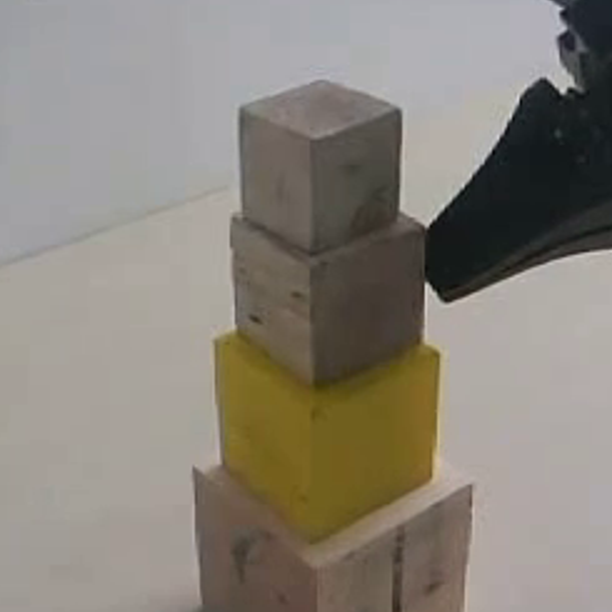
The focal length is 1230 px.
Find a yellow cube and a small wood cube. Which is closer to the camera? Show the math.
Yellow cube: pixel (328, 455), depth ≈ 42.8 cm
Small wood cube: pixel (323, 146), depth ≈ 38.3 cm
Depths: 38.3 < 42.8
Closer: small wood cube
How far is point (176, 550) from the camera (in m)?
0.56
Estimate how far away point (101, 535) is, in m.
0.57
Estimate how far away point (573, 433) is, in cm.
62.1
